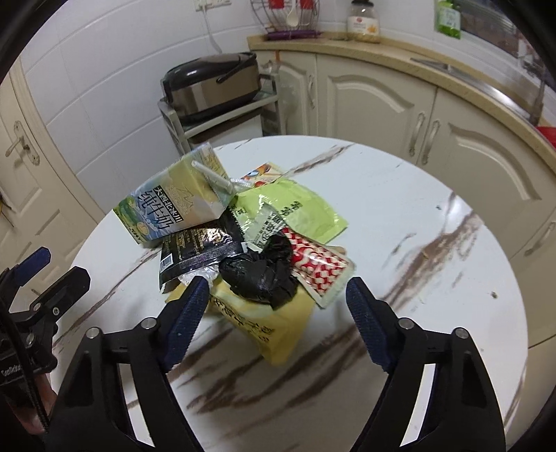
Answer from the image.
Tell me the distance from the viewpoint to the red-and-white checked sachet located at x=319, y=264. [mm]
Approx. 147 millimeters.
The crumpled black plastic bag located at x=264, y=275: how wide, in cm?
Approx. 4.4 centimeters.
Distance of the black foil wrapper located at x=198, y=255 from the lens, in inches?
Approx. 6.0 inches.
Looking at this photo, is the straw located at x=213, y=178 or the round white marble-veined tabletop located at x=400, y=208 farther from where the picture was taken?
The round white marble-veined tabletop.
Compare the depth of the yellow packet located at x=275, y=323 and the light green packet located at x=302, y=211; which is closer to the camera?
The yellow packet.
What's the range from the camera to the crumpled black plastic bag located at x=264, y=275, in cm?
Approx. 13.3 centimeters.
